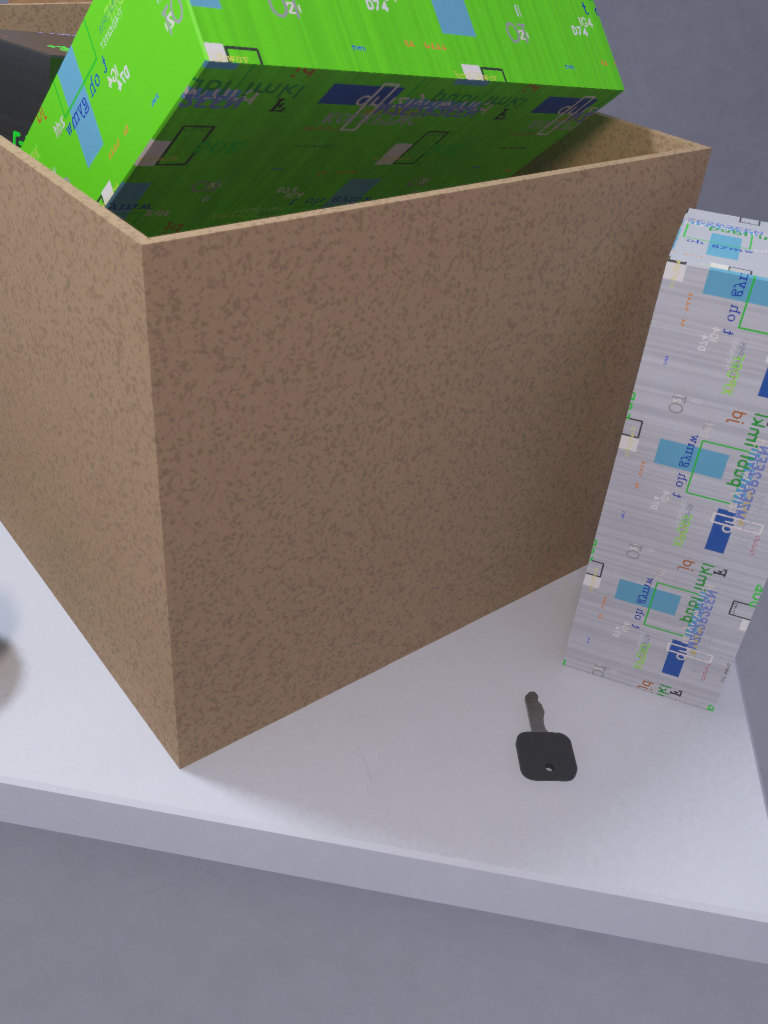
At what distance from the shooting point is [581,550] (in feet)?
1.66

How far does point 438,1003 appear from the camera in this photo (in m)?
1.16

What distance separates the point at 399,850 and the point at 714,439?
20.0 centimetres

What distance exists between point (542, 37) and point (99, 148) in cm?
18.0

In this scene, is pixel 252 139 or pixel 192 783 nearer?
pixel 252 139

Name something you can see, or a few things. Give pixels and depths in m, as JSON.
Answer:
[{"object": "box", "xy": [687, 478], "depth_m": 0.378}]

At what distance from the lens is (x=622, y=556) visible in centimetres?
40.8

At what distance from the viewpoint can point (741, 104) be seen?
11.456 feet

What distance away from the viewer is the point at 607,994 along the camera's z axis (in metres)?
1.19

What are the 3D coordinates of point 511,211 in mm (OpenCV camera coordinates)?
(46, -109, 342)

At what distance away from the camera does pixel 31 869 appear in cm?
126.8

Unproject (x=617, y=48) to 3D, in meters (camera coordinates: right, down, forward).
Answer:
(0.829, -1.646, 3.359)

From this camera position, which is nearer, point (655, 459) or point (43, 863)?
point (655, 459)

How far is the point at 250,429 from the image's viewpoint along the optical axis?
31.7 centimetres

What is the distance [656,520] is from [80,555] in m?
0.24

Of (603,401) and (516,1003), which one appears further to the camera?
(516,1003)

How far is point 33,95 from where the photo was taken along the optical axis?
16.70 inches

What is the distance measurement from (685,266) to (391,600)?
18.4cm
